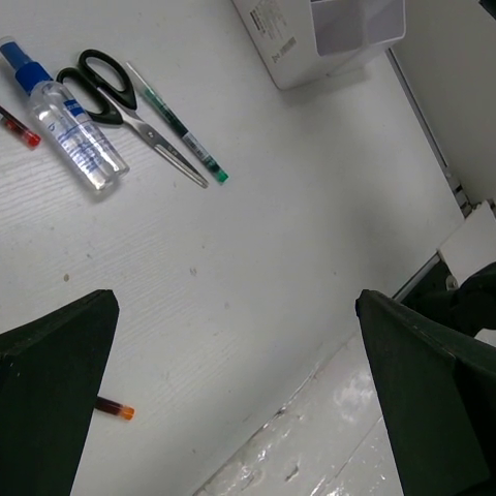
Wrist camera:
Query: Which side edge of the frame is the bottle near (x=95, y=159) farthest from: left or right?
Options: right | left
Result: right
Query: Should a stitched panorama frame go on the left or right edge to reveal more space on the bottle near (x=95, y=159)'s side of the gripper?
Options: left | right
Result: left
